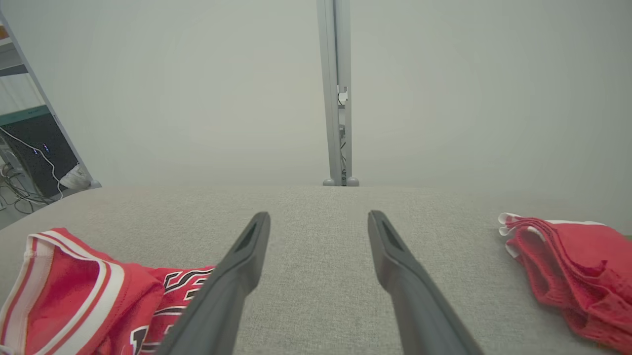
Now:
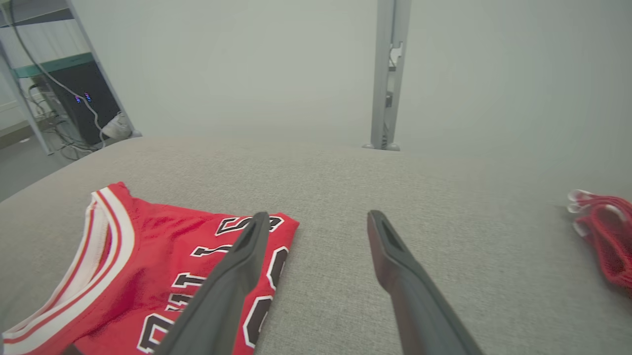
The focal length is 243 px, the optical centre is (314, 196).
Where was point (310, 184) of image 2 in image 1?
hidden
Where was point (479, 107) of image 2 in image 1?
[424, 139]
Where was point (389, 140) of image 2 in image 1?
[348, 173]
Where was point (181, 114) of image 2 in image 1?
[141, 161]
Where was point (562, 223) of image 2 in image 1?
[496, 245]
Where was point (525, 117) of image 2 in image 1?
[465, 144]
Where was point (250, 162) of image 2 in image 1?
[201, 209]
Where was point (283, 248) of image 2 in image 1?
hidden
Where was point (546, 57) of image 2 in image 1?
[474, 92]
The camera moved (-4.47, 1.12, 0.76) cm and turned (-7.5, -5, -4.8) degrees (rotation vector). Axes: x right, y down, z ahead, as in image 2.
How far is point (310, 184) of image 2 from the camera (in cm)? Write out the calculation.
Same point in image 1: hidden, so can't triangulate
Depth by eye ≈ 35.5 cm
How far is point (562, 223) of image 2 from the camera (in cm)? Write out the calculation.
Same point in image 1: (496, 245)
Lens distortion: too large to triangulate
Depth by eye ≈ 26.6 cm
